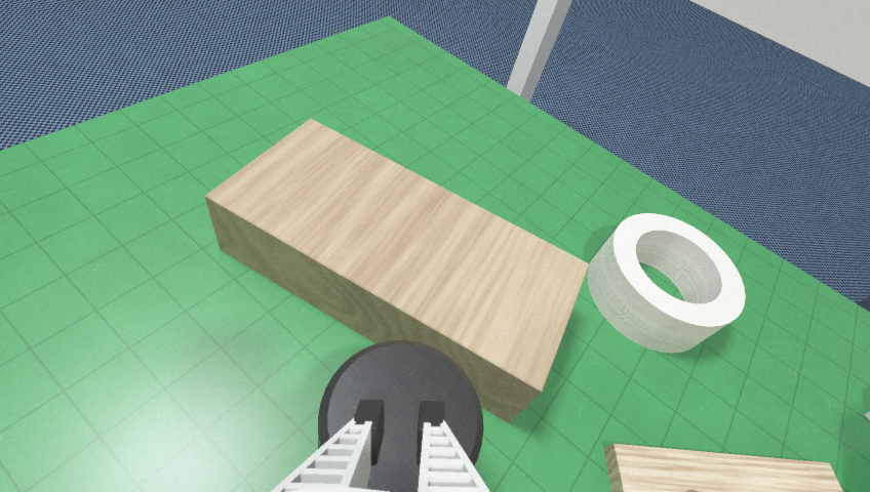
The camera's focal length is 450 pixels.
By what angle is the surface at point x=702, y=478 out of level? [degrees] 0 deg.
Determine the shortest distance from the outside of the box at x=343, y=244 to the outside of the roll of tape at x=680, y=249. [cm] 3.8 cm.
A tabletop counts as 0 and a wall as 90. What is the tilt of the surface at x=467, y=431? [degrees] 0 deg.
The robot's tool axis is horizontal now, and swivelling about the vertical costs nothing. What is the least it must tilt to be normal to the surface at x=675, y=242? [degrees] 0 deg.
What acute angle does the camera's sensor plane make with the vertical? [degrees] 50 deg.
